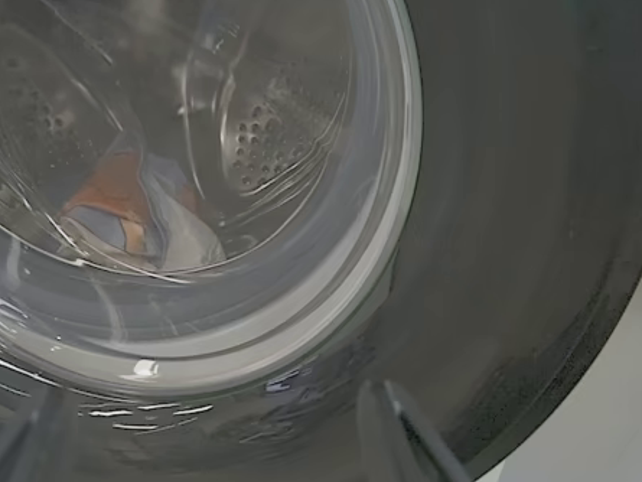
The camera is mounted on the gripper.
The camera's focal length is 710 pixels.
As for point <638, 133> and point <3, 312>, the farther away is point <3, 312>.
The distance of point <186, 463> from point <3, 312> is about 0.135 m.
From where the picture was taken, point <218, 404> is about 0.356 m away.
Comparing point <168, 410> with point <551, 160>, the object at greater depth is point <168, 410>.
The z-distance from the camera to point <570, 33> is 0.244 m.
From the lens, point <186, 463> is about 0.353 m away.
